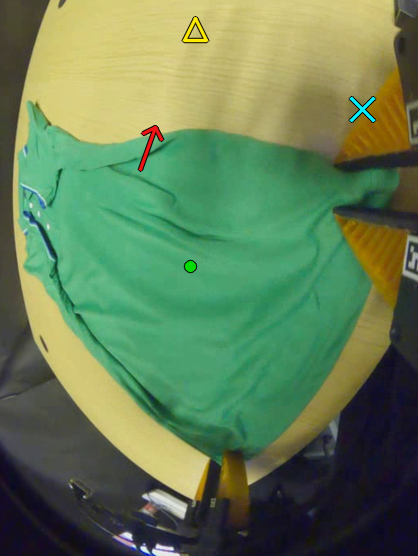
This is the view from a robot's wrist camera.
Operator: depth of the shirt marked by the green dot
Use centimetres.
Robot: 19.3cm.
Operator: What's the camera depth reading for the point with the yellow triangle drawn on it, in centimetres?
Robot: 12.0cm.
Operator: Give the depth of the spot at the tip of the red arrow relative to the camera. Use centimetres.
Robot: 16.7cm.
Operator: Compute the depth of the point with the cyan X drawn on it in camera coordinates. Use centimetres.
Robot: 9.8cm.
